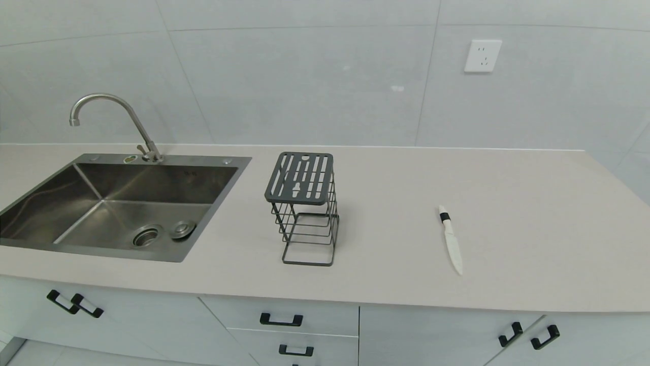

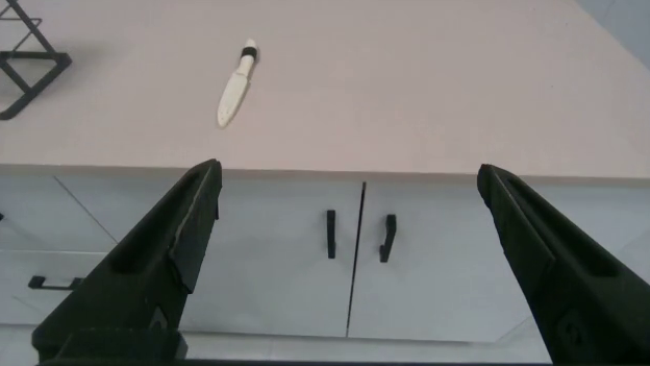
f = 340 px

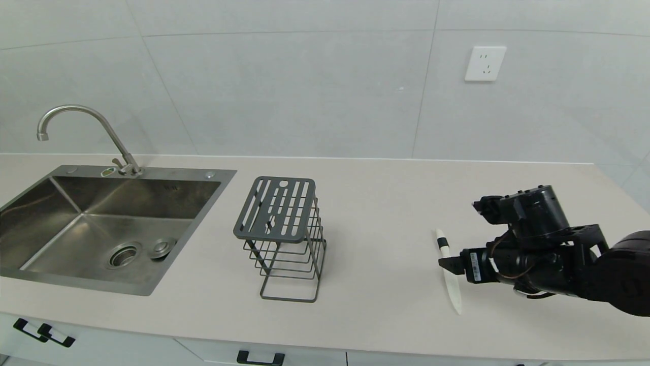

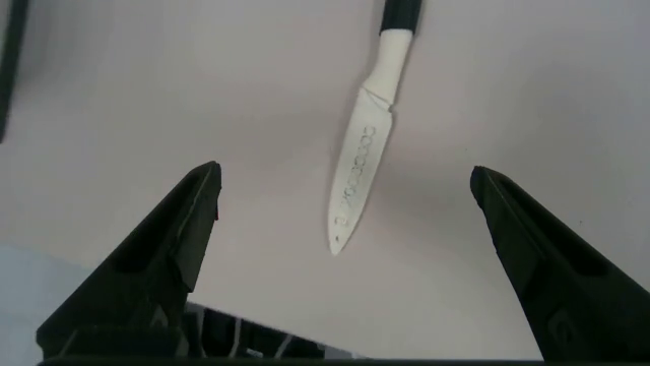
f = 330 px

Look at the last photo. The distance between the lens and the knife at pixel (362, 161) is twenty-five centimetres.
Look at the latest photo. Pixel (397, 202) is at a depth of twenty-four centimetres.
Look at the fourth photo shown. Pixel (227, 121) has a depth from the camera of twenty-six centimetres.
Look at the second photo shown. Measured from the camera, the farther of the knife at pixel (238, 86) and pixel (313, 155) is the knife at pixel (238, 86).
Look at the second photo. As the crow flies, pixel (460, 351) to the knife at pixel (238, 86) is eighty-six centimetres.
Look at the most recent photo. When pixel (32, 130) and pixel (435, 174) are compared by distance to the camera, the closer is pixel (435, 174).
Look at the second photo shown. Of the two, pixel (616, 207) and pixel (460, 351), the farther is pixel (460, 351).
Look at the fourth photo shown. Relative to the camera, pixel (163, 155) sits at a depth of twenty-seven centimetres.
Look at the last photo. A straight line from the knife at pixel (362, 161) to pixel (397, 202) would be four centimetres long.
